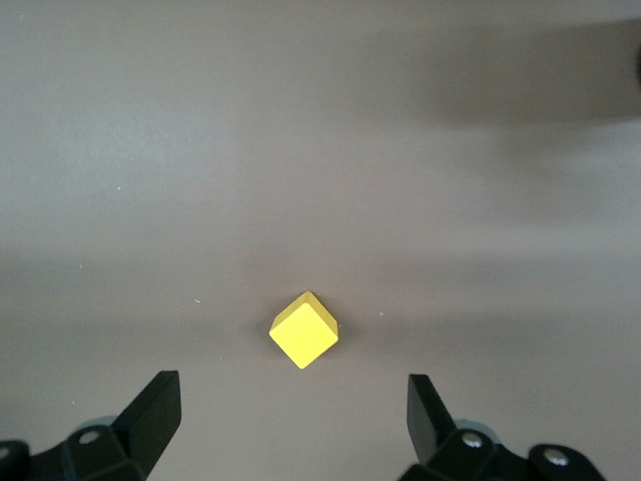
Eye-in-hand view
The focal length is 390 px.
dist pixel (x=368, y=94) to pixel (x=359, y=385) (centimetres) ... 31
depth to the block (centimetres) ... 36
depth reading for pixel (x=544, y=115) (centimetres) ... 39
